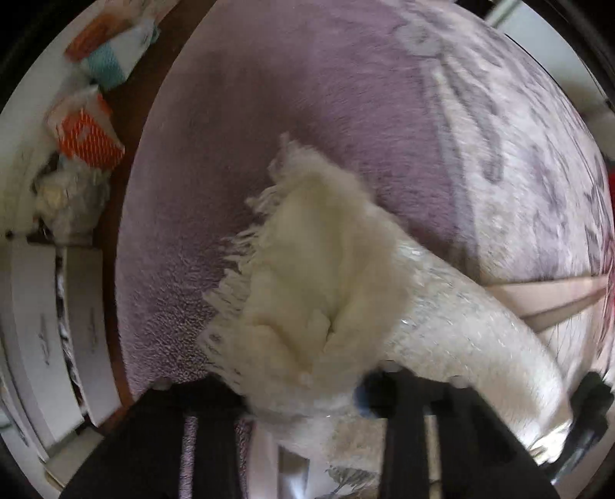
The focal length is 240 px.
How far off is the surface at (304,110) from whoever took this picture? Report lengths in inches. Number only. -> 4.5
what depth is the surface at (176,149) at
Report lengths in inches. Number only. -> 4.2
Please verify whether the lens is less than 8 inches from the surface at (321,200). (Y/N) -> Y
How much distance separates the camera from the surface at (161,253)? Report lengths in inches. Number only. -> 4.1
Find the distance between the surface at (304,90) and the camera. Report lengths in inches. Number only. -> 4.6
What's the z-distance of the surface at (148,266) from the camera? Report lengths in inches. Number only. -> 4.1
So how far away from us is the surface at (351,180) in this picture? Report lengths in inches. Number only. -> 4.5
